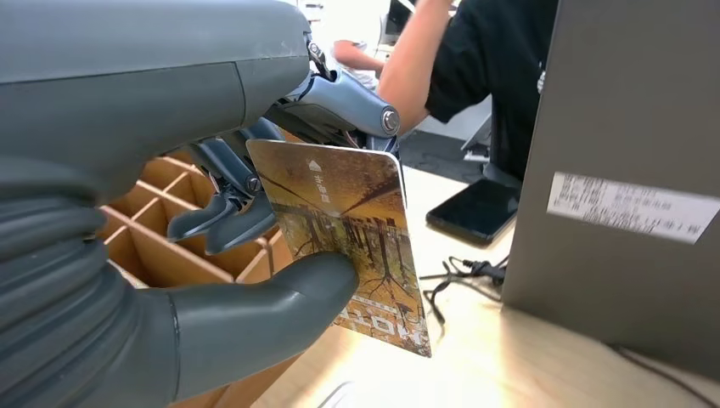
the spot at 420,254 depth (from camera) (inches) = 15.2
